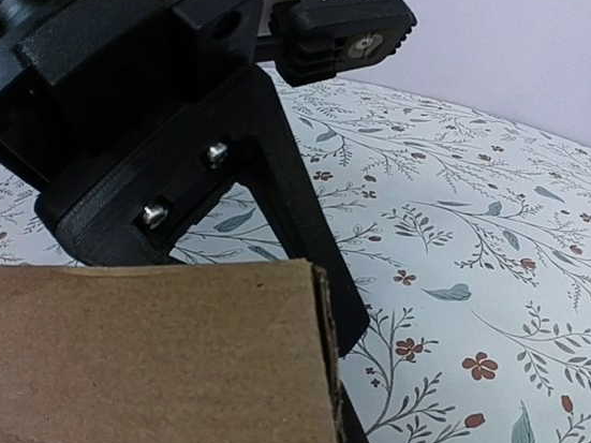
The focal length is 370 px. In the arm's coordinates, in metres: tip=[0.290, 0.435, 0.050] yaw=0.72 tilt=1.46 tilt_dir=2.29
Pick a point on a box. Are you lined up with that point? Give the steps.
Box: at (170, 366)
Where the gripper would land, going straight down: (314, 394)
Gap right in the image: about -0.026 m
Gap up in the image: about -0.019 m, ignoring height (the point only appears above the landing spot because of the viewpoint)
Image right, in the arm's axes = (cos(yaw), sin(yaw)) = (cos(0.72), sin(0.72)) = (0.752, 0.659)
Image up, in the arm's axes = (-sin(yaw), cos(yaw)) = (-0.659, 0.752)
Move = gap right * image right + gap up * image up = -0.026 * (0.752, 0.659) + (-0.019) * (-0.659, 0.752) = (-0.007, -0.031) m
Target = tip + move = (0.290, 0.435) + (-0.007, -0.031) = (0.283, 0.404) m
Length of the move = sqrt((-0.007)^2 + (-0.031)^2) = 0.032 m
Lined up (within 0.02 m)? 0.032 >= 0.02, so no
